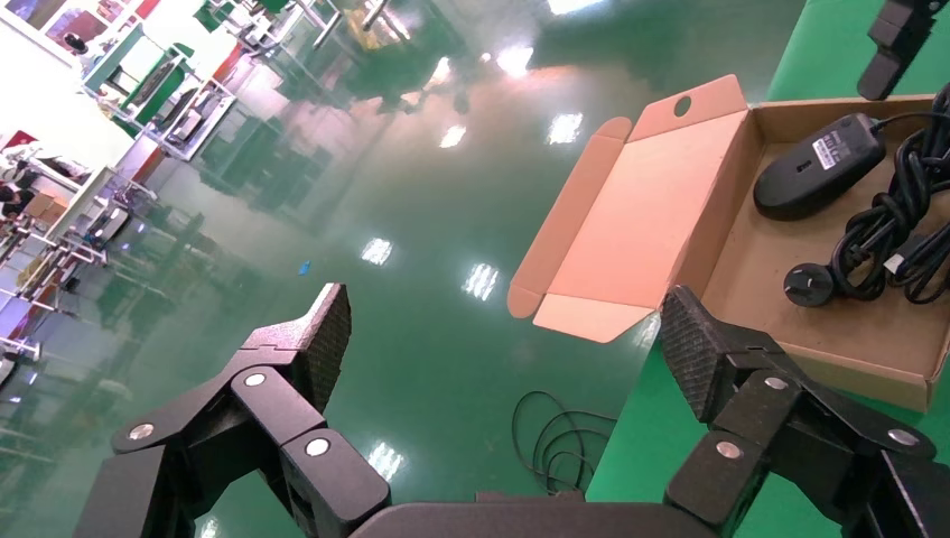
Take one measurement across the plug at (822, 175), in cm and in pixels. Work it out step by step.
Actual span ~ 5.8 cm
Opposite edges: (799, 142), (838, 196)
Span in pixels = sqrt((838 - 799)**2 + (196 - 142)**2) = 67 px
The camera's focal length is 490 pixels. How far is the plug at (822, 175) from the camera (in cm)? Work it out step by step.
Distance = focal length * actual span / span in pixels = 490 * 5.8 / 67 = 42.4 cm
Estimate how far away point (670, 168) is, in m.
0.53
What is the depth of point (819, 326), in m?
0.39
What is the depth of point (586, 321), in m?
0.48
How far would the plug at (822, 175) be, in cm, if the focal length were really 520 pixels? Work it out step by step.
Distance = focal length * actual span / span in pixels = 520 * 5.8 / 67 = 45.0 cm
